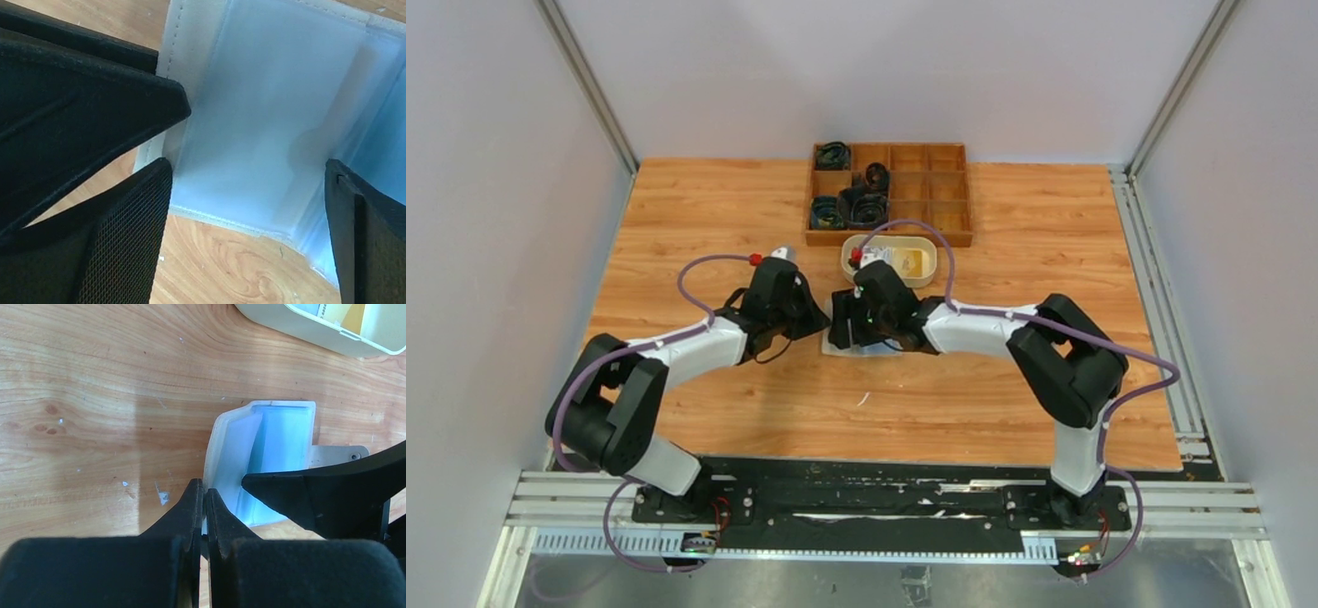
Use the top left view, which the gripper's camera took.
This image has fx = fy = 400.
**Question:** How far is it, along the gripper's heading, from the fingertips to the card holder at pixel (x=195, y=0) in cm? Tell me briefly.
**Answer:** Around 2.0 cm forward.

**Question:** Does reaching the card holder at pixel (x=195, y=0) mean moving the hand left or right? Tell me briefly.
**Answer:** Pretty sure it's left.

